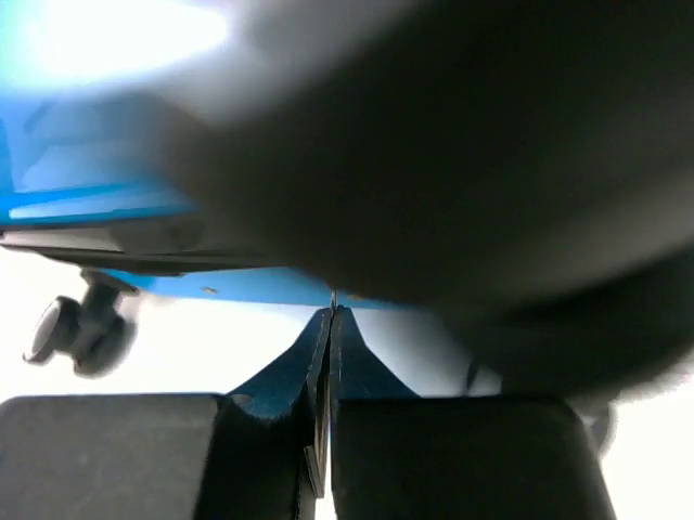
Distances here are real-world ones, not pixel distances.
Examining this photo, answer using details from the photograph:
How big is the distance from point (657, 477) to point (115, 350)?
0.338 metres

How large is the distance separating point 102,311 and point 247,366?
14.2cm

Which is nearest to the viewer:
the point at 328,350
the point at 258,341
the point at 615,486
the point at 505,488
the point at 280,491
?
the point at 505,488

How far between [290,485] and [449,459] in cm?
3.7

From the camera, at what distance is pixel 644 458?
0.538 ft

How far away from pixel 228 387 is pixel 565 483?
10.40 inches

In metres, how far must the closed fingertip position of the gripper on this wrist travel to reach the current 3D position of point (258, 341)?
0.141

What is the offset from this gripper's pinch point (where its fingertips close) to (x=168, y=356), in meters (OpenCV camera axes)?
(-0.119, 0.053, 0.158)

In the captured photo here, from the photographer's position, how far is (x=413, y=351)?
23.3cm

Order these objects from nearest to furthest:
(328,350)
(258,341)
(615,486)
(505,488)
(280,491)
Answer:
(505,488)
(280,491)
(328,350)
(615,486)
(258,341)

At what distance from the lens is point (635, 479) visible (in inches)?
6.40

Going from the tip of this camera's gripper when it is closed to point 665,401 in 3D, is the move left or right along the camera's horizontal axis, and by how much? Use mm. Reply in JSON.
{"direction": "right", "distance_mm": 133}

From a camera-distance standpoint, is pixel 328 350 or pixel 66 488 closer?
pixel 66 488

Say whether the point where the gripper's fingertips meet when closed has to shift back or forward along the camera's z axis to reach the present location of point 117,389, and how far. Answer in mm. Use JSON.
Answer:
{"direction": "forward", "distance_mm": 167}

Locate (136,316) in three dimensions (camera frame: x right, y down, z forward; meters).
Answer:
(-0.164, 0.049, 0.344)

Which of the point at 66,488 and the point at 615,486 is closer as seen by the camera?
the point at 66,488

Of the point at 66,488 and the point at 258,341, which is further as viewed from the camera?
the point at 258,341

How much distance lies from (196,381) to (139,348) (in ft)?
0.234

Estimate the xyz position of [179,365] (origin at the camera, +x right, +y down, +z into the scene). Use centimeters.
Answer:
(-11.3, 7.6, 29.8)

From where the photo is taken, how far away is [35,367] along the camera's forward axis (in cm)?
36.8

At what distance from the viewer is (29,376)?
365mm

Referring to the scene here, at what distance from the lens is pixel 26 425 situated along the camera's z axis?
1.35 inches

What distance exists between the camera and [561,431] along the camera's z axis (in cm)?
3.3

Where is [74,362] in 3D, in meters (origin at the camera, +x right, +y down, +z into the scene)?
(-0.208, 0.083, 0.335)

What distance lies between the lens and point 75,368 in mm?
334

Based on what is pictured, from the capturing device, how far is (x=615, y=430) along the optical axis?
0.174 meters

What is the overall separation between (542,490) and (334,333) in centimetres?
9.1
